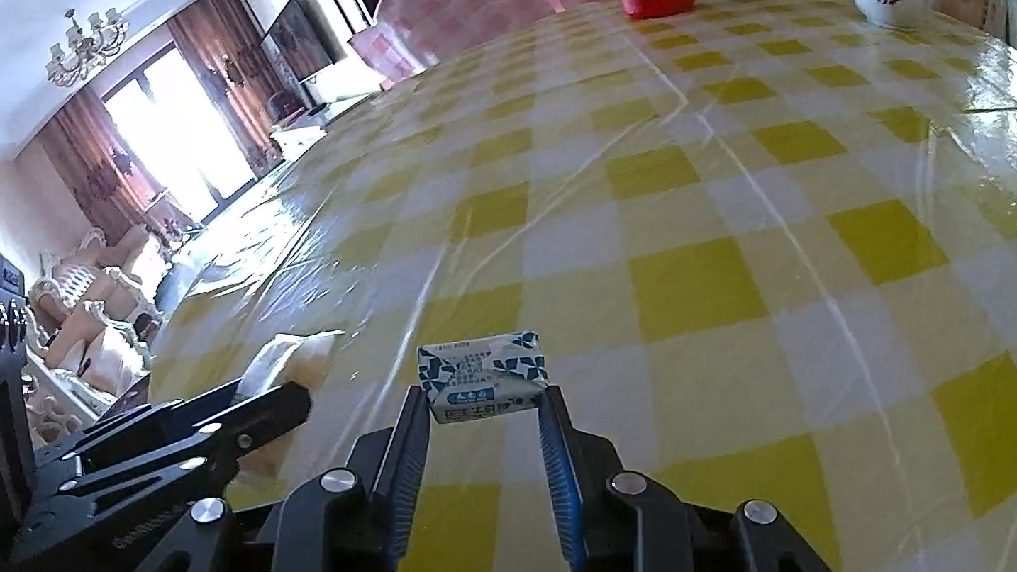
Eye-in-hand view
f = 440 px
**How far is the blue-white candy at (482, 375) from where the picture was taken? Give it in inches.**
4.8 inches

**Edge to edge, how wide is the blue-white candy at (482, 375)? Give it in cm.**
2.3 centimetres

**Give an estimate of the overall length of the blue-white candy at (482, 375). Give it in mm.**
36 millimetres

